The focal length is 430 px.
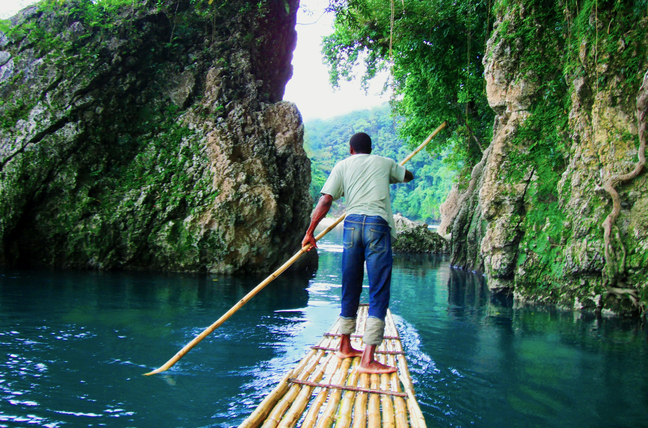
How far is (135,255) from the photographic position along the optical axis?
1159cm

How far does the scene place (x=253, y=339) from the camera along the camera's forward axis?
5883 mm

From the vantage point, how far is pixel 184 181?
1198 cm

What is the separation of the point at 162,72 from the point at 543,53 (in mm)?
10370

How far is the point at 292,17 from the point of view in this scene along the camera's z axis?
16141 millimetres

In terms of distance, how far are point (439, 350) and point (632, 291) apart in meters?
4.11

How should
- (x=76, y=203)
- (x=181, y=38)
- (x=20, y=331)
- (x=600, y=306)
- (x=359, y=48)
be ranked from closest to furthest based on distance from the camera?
(x=20, y=331), (x=600, y=306), (x=76, y=203), (x=181, y=38), (x=359, y=48)

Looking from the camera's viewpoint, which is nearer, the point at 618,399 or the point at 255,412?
the point at 255,412

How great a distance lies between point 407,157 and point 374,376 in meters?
2.81

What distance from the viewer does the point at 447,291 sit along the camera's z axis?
10.9 metres

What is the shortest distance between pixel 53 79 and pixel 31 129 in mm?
1488

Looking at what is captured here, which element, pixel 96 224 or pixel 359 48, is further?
pixel 359 48

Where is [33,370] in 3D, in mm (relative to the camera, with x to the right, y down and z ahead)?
(-2916, 1568, 4332)

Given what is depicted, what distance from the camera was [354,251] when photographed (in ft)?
12.6

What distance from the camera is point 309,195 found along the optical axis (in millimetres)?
13422

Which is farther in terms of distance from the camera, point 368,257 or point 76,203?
point 76,203

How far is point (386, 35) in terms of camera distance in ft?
47.0

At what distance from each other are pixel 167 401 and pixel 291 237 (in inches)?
360

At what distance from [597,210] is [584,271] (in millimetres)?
1148

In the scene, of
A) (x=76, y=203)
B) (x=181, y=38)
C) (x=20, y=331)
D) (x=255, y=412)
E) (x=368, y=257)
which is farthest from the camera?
(x=181, y=38)

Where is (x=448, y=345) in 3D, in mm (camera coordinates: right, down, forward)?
(1729, 1830, 5992)

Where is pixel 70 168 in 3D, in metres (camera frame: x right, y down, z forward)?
(-6.56, -1.19, 11.19)

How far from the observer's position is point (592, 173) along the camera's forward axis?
8008 mm
